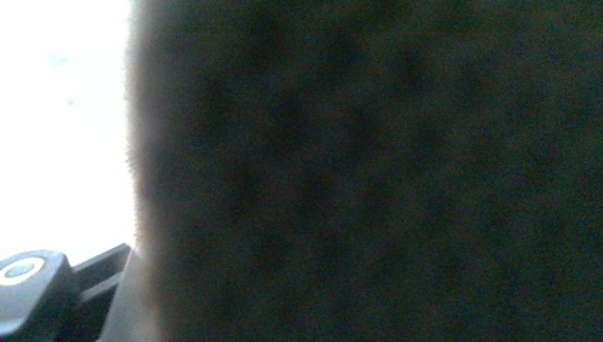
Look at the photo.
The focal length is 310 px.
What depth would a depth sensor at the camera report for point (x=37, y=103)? It's 15.7 centimetres away.
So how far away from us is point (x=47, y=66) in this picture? 15.4 centimetres, roughly.
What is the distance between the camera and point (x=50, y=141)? Approximately 16.2 centimetres.
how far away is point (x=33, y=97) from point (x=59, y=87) 1.4 centimetres
